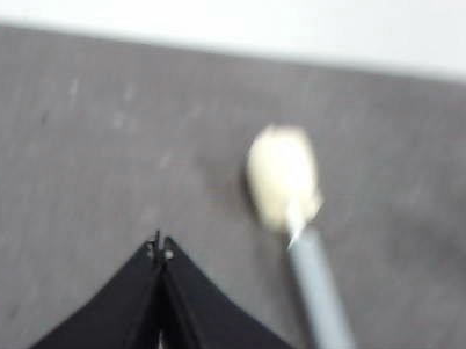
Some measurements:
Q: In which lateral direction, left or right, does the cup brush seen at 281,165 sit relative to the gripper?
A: right
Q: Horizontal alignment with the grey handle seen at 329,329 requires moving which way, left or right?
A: Hmm, right.
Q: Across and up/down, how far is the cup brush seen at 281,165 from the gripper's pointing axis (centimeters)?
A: The alignment correction needed for the cup brush seen at 281,165 in the gripper's frame is 9.8 cm right and 9.2 cm down.
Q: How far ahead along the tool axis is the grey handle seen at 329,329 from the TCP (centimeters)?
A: 15.7 cm in the pointing direction.
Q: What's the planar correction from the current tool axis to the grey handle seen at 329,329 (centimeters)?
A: The gripper should go 10.2 cm right and 14.5 cm down.
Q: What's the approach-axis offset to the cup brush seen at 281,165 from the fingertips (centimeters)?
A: Something like 29.0 cm.
